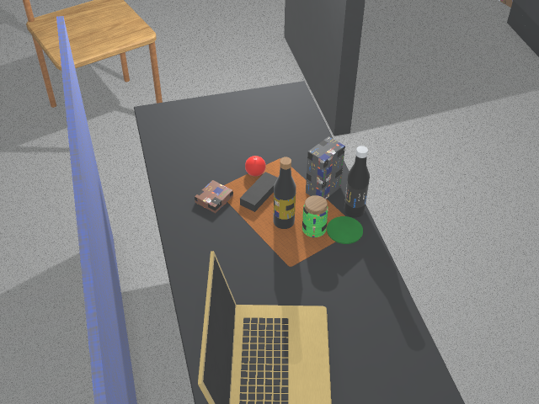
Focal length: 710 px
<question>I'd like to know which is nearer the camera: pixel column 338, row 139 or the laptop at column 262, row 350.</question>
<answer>the laptop at column 262, row 350</answer>
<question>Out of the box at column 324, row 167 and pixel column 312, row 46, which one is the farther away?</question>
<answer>pixel column 312, row 46</answer>
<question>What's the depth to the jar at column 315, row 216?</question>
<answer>approximately 1.91 meters</answer>
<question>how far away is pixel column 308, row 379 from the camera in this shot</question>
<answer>approximately 1.66 meters</answer>
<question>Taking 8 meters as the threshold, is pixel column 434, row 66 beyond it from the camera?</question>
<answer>no</answer>
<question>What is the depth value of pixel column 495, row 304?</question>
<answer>approximately 2.59 meters</answer>
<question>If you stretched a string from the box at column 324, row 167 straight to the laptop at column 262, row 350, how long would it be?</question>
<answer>approximately 0.55 meters</answer>
